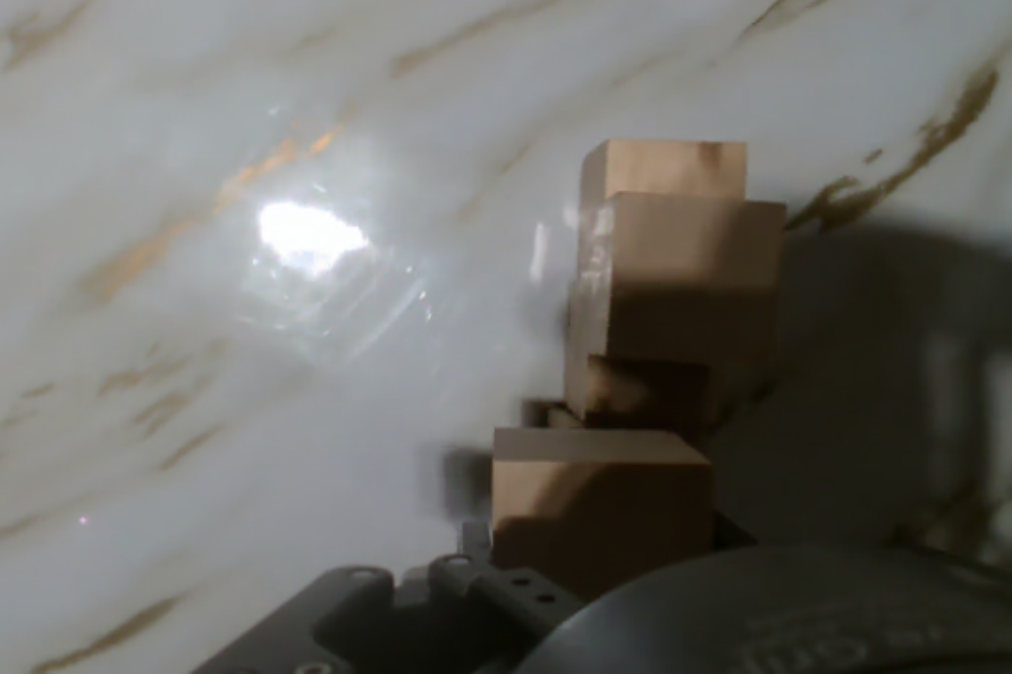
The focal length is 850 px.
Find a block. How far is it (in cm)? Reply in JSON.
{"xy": [605, 493], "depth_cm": 17.3}
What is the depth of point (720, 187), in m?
0.296
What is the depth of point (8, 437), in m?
0.348
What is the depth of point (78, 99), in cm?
33.7
